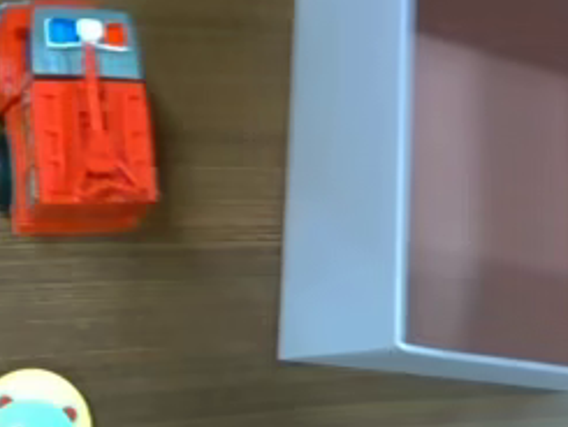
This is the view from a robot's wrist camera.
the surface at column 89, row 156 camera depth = 26 centimeters.
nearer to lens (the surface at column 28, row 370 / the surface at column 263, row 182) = The surface at column 28, row 370.
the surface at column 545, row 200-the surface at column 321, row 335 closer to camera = The surface at column 321, row 335.
